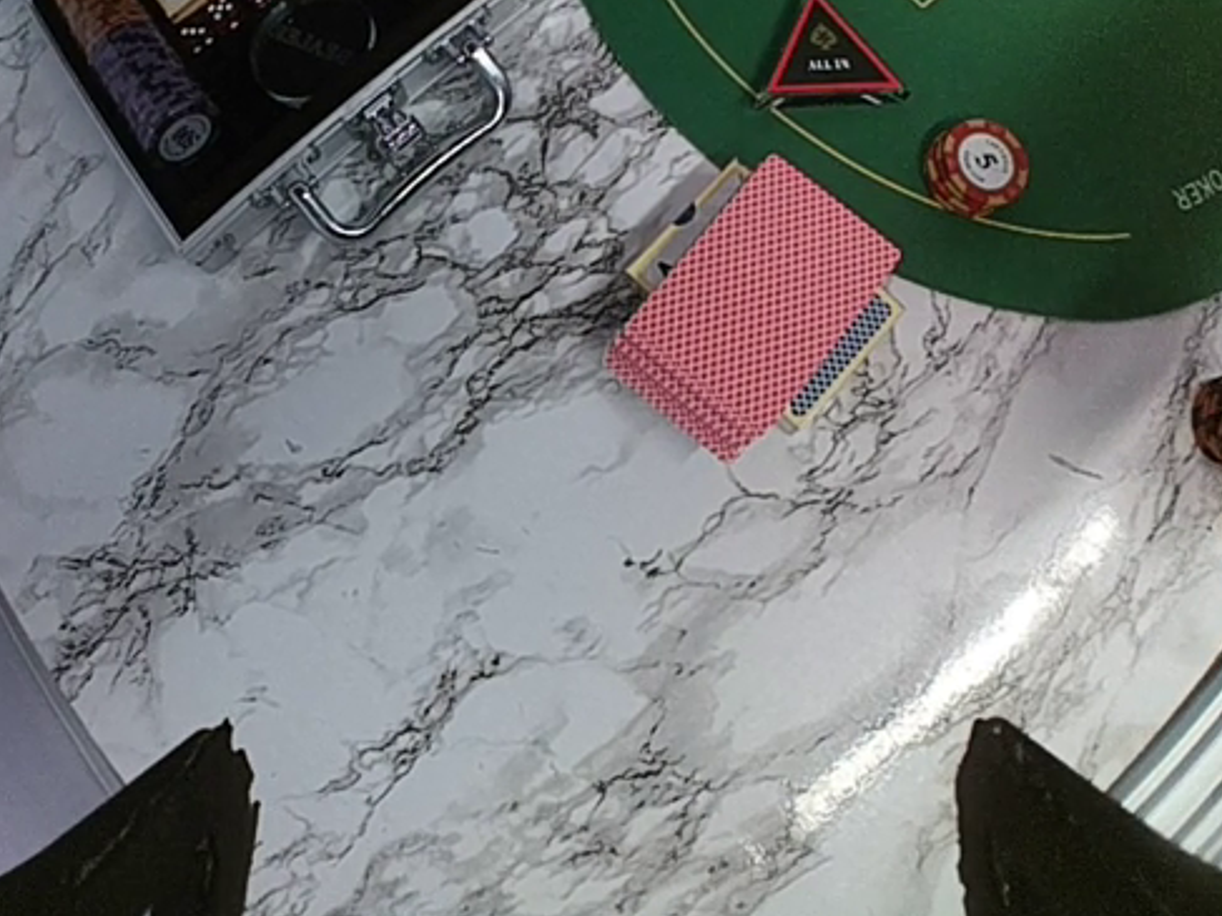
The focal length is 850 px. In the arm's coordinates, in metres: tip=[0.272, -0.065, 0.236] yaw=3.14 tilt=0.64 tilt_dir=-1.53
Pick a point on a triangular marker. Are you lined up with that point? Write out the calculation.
Triangular marker: pixel (831, 63)
Spot straight below the gripper: (625, 605)
Gap right in the picture ≈ 0.098 m
Gap up in the picture ≈ 0.223 m
Picture right, in the arm's axes = (cos(yaw), sin(yaw)) = (cos(3.14), sin(3.14)) = (-1.000, 0.002)
Picture up, in the arm's axes = (-sin(yaw), cos(yaw)) = (-0.002, -1.000)
Move = gap right · picture right + gap up · picture up = 0.098 · (-1.000, 0.002) + 0.223 · (-0.002, -1.000) = (-0.098, -0.223) m
Target = tip + move = (0.272, -0.065) + (-0.098, -0.223) = (0.174, -0.288) m
Distance to move = √((-0.098)² + (-0.223)²) = 0.244 m
Lined up (within 0.02 m)? 0.244 ≥ 0.02, so no
